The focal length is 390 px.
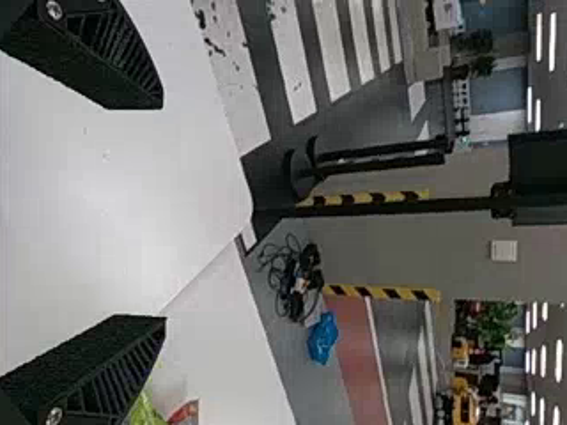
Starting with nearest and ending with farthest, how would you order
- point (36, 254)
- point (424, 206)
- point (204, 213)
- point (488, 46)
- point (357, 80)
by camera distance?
point (36, 254) < point (204, 213) < point (424, 206) < point (357, 80) < point (488, 46)

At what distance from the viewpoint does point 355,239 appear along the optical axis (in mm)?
2405

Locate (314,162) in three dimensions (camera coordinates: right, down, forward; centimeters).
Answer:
(21.7, -34.8, 264.6)

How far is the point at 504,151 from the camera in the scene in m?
2.52

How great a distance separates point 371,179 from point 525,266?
3.377 ft

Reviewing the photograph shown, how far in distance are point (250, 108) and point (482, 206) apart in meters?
1.24

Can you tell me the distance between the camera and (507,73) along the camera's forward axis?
38.245 ft

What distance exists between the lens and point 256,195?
2020 millimetres

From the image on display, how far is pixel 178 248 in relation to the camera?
18.62 inches

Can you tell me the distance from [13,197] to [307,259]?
2.15m

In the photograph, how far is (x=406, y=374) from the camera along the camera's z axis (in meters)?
5.03

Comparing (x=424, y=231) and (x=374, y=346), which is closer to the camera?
(x=424, y=231)

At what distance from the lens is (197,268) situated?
0.50m

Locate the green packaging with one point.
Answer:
(146, 413)

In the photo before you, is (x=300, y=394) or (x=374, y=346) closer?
(x=300, y=394)

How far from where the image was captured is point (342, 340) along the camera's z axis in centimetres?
306.6

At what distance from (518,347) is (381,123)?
12.44 metres

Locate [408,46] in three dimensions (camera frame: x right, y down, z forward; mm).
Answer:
(1915, -2540, 5746)
